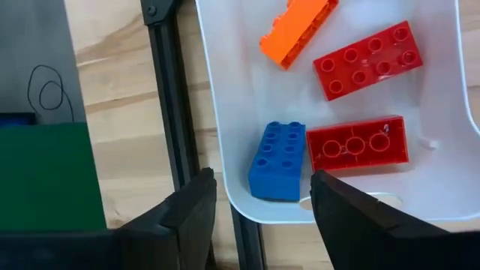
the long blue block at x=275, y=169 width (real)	3.2 cm
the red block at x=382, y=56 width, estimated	3.1 cm
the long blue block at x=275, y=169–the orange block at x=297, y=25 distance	10.1 cm
